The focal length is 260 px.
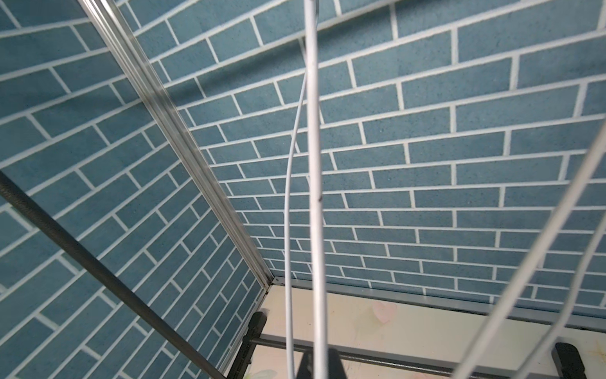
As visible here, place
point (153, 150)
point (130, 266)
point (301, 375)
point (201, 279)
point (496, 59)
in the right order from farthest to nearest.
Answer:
point (201, 279) > point (153, 150) > point (130, 266) > point (496, 59) > point (301, 375)

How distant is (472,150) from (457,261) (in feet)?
0.704

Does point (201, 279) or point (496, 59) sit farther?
point (201, 279)

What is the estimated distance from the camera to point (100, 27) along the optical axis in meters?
0.455

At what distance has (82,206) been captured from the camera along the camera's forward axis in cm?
42.0

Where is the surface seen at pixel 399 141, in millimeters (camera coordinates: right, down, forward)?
(148, -66, 401)

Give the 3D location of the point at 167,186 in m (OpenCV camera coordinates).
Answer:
(-0.267, -0.003, 0.539)

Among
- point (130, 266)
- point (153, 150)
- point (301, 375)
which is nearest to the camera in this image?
point (301, 375)

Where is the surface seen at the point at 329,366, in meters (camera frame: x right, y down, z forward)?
(0.008, 0.051, 0.078)

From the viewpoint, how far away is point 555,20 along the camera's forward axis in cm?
26.8

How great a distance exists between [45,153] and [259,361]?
1.650 feet

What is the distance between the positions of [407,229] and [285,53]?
346mm

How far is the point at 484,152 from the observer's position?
0.357 meters

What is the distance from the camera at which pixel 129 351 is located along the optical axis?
1.495ft

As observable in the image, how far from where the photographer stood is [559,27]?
26.9 centimetres

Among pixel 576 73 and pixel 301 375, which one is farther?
pixel 576 73

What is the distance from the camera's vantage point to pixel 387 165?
429 millimetres

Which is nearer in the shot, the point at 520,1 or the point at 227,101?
the point at 520,1

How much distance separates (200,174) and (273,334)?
37.5cm

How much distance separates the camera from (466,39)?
30.6 cm

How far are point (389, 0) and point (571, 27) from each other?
7.29 inches

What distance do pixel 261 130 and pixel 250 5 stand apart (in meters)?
0.175

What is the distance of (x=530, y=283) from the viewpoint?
16.94 inches
